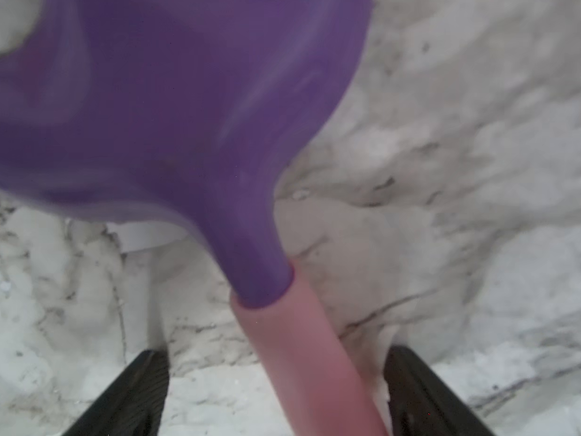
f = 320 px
**Question:** Need depth of the point at (298, 207) from the camera. Roughly is fine. Spell it out.
**Answer:** Seven centimetres

**Question:** Need depth of the point at (50, 287) from the camera. Roughly is fine. Spell it out.
**Answer:** Eight centimetres

**Question:** Need depth of the point at (112, 291) from the camera. Roughly is fine. Spell it out.
**Answer:** Nine centimetres

**Question:** Need depth of the point at (398, 270) from the camera. Roughly is fine. Spell it out.
**Answer:** Eight centimetres

**Question:** Need depth of the point at (168, 432) from the camera. Roughly is fine. Spell it out.
**Answer:** Twelve centimetres

**Question:** Need depth of the point at (525, 77) from the camera. Roughly is fine. Spell it out.
**Answer:** Six centimetres

**Question:** Please tell me the depth of the point at (526, 250) as seen from the camera. Roughly is fine. Spell it out.
**Answer:** Eight centimetres

**Question:** How far apart, point to point, are the point at (112, 291) and the point at (398, 270)? Roughly is fine. Spell it out.
**Answer:** Eight centimetres

